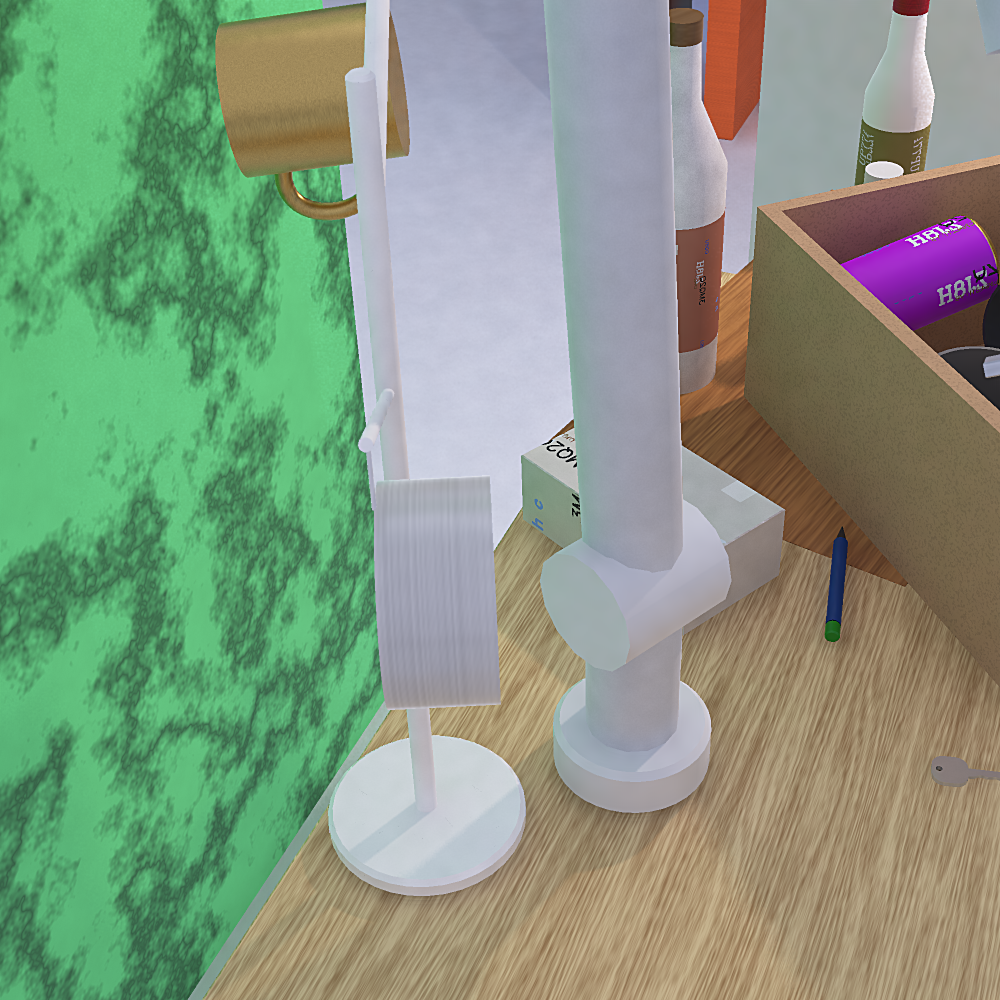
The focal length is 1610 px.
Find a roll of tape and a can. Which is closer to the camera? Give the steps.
Roll of tape: pixel (436, 593), depth ≈ 64.5 cm
Can: pixel (931, 271), depth ≈ 116.4 cm
Comparison: 64.5 < 116.4
Closer to the camera: roll of tape
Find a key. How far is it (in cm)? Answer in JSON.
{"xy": [957, 772], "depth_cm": 97.6}
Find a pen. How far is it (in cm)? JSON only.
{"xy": [836, 588], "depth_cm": 110.0}
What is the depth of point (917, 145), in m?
1.423
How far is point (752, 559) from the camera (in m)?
1.094
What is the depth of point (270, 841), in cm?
176.9
